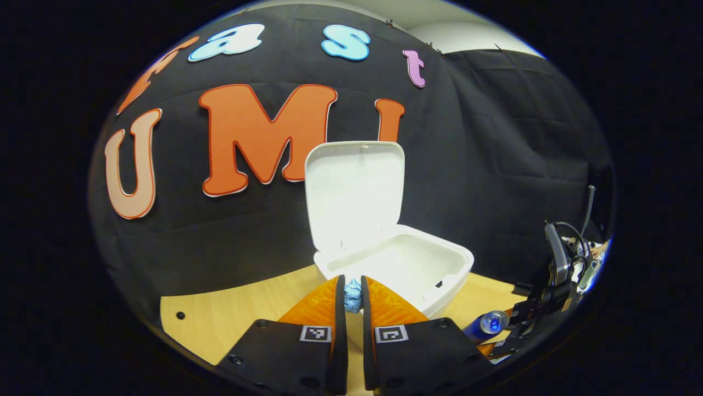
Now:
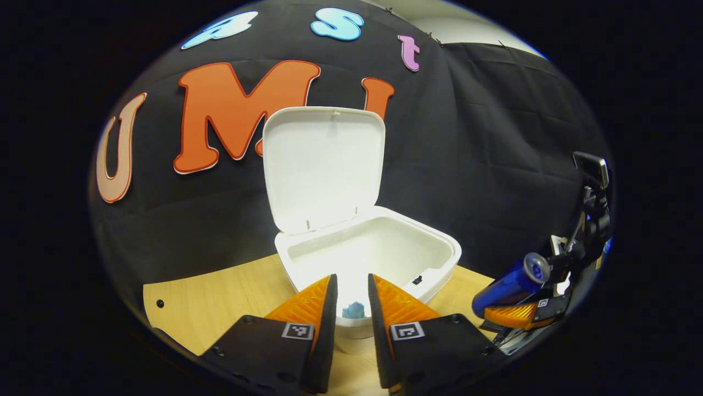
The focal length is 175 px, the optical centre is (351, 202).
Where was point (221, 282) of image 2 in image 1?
[248, 296]
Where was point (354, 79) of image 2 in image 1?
[368, 101]
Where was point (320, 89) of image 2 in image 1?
[338, 113]
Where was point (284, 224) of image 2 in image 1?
[321, 244]
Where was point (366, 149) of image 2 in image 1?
[389, 175]
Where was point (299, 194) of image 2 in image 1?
[335, 218]
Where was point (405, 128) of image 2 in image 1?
[417, 145]
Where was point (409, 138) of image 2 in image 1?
[421, 155]
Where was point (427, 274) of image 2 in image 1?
[445, 280]
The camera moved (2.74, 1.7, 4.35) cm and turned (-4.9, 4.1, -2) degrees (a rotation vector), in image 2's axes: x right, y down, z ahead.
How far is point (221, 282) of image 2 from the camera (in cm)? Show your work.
In image 1: (248, 296)
Lens distortion: too large to triangulate
Depth by eye: about 38.4 cm
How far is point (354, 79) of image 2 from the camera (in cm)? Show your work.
In image 1: (368, 101)
Lens distortion: too large to triangulate
Depth by eye: about 42.6 cm
